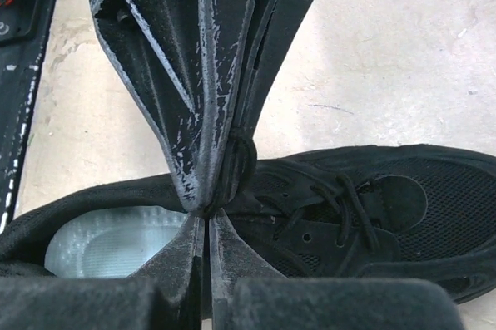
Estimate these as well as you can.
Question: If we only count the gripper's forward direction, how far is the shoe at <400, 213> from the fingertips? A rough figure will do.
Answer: About 1 centimeter.

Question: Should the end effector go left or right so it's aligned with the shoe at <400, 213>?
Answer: Right.

